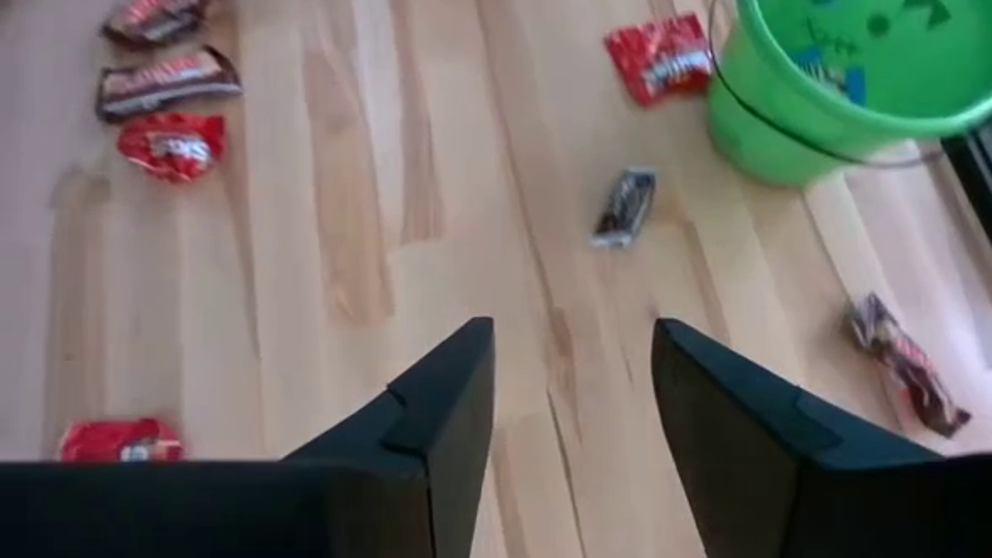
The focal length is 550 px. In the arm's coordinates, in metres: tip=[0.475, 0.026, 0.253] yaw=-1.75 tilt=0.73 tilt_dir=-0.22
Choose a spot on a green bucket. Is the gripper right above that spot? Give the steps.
Green bucket: at (878, 56)
Going straight down, the gripper lands at: (538, 432)
Offset right in the image ≈ 0.242 m
Offset up in the image ≈ 0.253 m
Image right, in the arm's axes = (cos(yaw), sin(yaw)) = (cos(-1.75), sin(-1.75)) = (-0.178, -0.984)
Image up, in the arm's axes = (-sin(yaw), cos(yaw)) = (0.984, -0.178)
Move = offset right × image right + offset up × image up = 0.242 × (-0.178, -0.984) + 0.253 × (0.984, -0.178) = (0.206, -0.283) m
New position = tip + move = (0.475, 0.026) + (0.206, -0.283) = (0.681, -0.257) m
Distance to move = √(0.206² + (-0.283)²) = 0.350 m
Lined up (within 0.02 m)? 0.350 ≥ 0.02, so no
